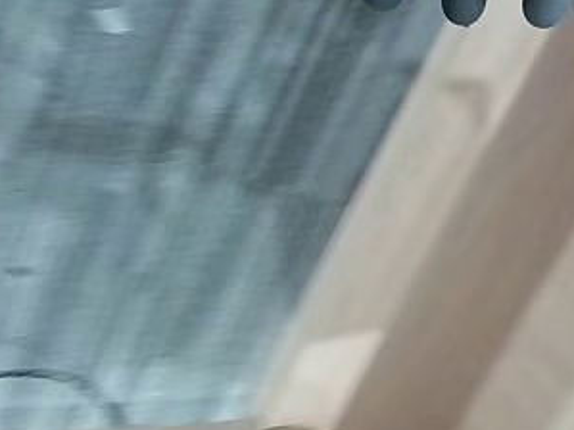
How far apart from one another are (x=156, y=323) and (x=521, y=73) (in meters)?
0.565

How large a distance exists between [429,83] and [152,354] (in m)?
0.503

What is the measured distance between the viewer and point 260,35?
2.245 ft

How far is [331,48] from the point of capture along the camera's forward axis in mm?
708

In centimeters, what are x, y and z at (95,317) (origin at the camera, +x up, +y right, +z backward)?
(-12.2, -22.3, -81.6)

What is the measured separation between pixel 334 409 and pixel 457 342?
0.667ft

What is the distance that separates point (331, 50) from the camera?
709mm

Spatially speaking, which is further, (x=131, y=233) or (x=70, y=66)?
(x=131, y=233)

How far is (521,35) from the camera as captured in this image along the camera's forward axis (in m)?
0.681

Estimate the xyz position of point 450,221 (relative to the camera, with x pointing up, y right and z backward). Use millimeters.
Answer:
(-10, 219, -789)

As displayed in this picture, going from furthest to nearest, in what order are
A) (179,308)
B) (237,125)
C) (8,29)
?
(179,308)
(237,125)
(8,29)

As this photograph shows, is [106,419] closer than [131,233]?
No

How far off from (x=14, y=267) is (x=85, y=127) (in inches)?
7.20

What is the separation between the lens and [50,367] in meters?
0.834

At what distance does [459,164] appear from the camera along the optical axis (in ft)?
2.463

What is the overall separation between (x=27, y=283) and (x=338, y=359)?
0.388 metres

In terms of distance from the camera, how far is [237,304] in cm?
85.6

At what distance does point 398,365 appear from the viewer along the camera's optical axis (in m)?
0.889

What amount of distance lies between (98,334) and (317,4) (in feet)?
1.593

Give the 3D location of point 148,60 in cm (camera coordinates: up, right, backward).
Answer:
(16.6, -14.2, -67.7)

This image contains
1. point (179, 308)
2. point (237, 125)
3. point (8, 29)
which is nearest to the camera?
point (8, 29)

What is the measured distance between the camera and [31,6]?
0.632 m
